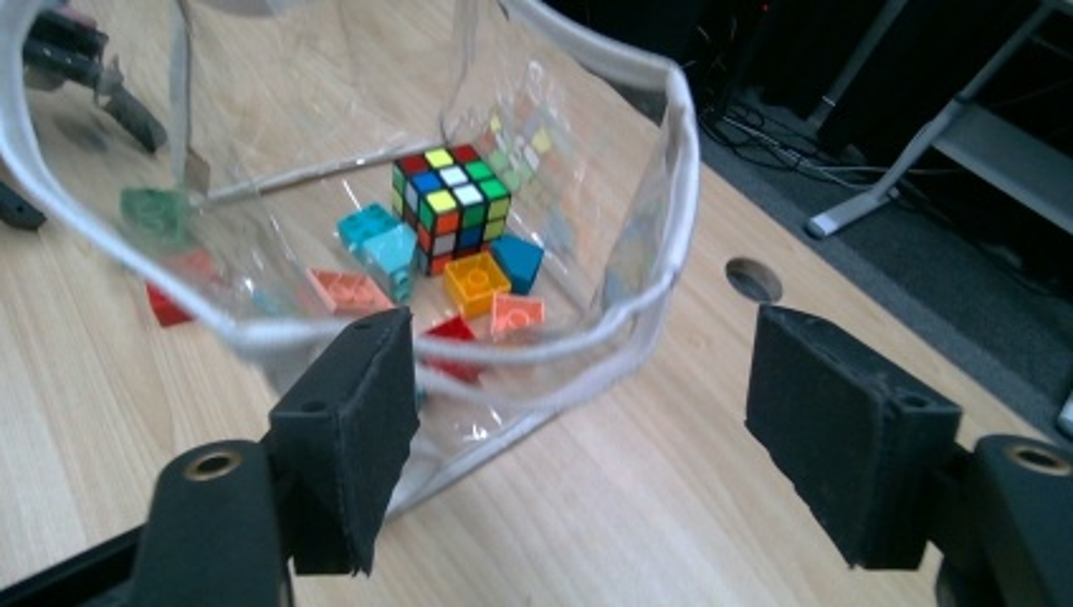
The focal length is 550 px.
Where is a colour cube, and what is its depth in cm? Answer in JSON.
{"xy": [451, 196], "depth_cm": 33.3}
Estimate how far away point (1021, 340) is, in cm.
160.0
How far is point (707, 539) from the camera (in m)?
0.297
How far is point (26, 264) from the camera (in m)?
0.304
